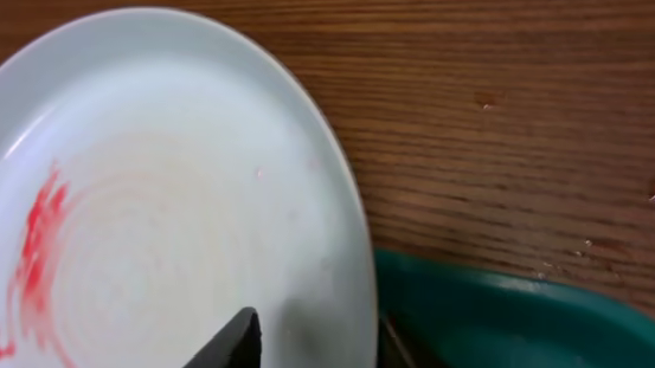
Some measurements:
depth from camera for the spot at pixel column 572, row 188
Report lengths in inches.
The spot at pixel column 572, row 188 sits about 4.7 inches away.

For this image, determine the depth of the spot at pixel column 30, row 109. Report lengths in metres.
Roughly 0.147 metres.

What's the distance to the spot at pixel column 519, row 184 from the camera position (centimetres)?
12.3 centimetres from the camera.

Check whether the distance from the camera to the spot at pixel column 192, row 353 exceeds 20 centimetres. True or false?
False.

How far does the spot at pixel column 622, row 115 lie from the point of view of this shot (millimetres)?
About 121 millimetres from the camera.

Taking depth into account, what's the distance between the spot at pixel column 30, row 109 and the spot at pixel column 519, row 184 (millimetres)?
Looks like 182 millimetres.

